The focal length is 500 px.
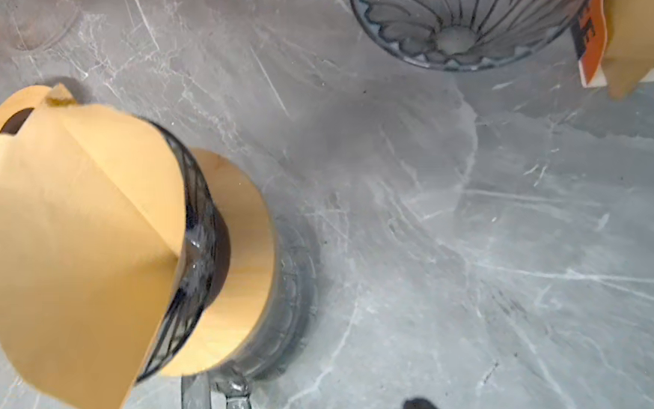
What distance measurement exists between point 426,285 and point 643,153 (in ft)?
0.423

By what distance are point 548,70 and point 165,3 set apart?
275 mm

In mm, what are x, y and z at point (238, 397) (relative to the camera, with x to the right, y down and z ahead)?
(-52, 100, 293)

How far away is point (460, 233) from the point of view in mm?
326

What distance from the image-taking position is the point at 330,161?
0.344 meters

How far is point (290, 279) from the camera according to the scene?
12.21 inches

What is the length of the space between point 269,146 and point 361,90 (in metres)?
0.070

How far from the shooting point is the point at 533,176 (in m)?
0.327

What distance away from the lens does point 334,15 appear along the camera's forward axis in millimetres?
365

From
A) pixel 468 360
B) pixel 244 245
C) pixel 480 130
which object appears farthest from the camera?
pixel 480 130

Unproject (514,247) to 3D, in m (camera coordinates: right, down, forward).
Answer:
(0.096, 0.019, 0.321)

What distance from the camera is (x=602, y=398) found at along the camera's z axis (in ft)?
0.994

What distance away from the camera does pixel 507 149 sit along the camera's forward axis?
0.332 metres

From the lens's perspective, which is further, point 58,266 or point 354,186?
point 354,186

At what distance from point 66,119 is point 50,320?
7.0 centimetres

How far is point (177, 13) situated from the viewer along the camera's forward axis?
1.272 feet

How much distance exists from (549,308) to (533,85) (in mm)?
119

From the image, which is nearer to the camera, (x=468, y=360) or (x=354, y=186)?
(x=468, y=360)

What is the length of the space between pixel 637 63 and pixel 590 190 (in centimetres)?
6.5

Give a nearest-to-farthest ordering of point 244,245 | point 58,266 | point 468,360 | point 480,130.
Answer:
point 58,266 → point 244,245 → point 468,360 → point 480,130

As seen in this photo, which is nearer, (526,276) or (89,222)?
(89,222)

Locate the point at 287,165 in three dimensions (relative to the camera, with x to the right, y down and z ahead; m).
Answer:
(-0.029, -0.025, 0.348)

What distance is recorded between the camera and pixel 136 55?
38.6 centimetres
